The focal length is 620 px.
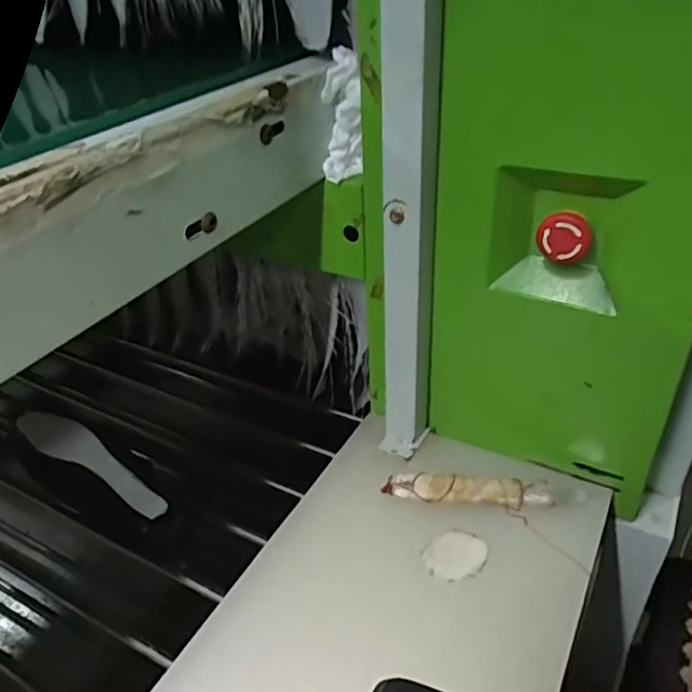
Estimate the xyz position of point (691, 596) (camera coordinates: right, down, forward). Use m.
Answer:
(0.393, 0.286, 0.706)

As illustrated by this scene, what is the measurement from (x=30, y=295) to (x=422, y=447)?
368 millimetres

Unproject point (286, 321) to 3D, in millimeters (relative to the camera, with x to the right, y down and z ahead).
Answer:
(-63, -26, 666)

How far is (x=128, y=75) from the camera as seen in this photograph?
60.3 centimetres

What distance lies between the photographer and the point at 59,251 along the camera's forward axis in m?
0.323

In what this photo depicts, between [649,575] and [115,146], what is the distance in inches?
21.48

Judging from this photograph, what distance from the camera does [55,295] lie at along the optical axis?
34.5cm

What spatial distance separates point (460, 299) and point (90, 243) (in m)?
0.287

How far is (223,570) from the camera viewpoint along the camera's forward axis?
55.4 cm

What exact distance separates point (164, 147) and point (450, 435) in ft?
1.234

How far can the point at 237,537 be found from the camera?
585 mm

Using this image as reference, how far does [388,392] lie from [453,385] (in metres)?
0.059

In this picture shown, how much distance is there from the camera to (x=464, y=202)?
0.477m

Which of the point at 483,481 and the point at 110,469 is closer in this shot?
the point at 483,481

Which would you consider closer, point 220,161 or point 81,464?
point 220,161

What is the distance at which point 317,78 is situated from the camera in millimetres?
471

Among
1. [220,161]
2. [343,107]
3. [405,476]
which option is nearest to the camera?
[220,161]

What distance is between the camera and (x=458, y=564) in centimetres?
47.9

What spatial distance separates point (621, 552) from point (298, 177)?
430 mm

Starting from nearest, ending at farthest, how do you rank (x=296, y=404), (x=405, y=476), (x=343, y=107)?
(x=343, y=107)
(x=405, y=476)
(x=296, y=404)

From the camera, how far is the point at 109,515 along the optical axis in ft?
1.901

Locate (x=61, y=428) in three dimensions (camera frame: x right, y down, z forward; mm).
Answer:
(-287, 84, 624)

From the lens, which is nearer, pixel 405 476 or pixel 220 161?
pixel 220 161
